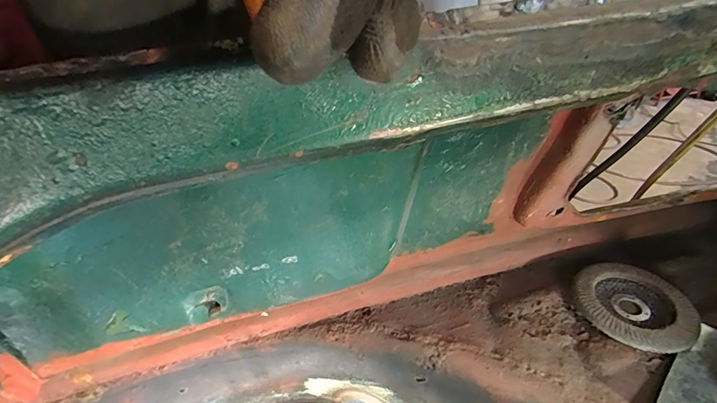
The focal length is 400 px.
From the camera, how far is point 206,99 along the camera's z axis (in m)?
0.117

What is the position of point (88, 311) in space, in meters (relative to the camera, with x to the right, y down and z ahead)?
(-0.155, 0.063, 0.230)

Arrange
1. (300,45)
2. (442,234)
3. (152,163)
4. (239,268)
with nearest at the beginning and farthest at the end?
(300,45)
(152,163)
(239,268)
(442,234)

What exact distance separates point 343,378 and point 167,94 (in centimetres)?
30.7

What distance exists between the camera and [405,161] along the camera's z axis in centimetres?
22.9

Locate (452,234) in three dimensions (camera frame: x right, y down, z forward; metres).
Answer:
(0.075, 0.026, 0.318)

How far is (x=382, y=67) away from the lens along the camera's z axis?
0.092m

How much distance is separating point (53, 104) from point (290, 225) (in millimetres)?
143

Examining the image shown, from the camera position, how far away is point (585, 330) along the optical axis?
1.030 feet

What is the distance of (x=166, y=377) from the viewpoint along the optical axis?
31.9 centimetres

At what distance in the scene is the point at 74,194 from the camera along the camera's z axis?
11.5cm

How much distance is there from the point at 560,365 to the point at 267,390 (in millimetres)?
248

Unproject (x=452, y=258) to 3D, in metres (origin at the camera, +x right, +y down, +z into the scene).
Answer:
(0.083, 0.050, 0.350)

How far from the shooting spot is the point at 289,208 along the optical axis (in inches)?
8.95

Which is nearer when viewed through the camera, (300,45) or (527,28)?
(300,45)

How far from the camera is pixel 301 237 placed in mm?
246

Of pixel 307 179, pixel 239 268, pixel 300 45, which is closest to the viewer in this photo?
pixel 300 45

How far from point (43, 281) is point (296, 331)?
17.8 cm

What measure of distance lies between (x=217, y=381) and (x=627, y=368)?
0.320 metres

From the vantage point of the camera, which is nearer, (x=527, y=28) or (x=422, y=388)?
(x=527, y=28)

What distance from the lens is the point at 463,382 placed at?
308mm

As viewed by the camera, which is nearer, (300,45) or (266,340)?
(300,45)

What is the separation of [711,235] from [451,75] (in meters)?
0.399
